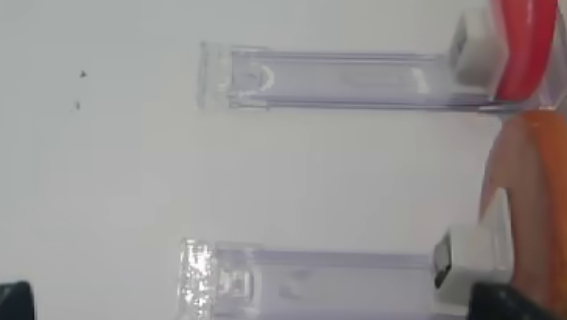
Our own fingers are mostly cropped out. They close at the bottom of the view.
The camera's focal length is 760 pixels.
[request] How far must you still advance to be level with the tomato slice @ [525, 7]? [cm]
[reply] Looks like 22.1 cm.
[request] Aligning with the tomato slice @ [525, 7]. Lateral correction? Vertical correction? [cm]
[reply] 12.2 cm to the right and 0.2 cm up.
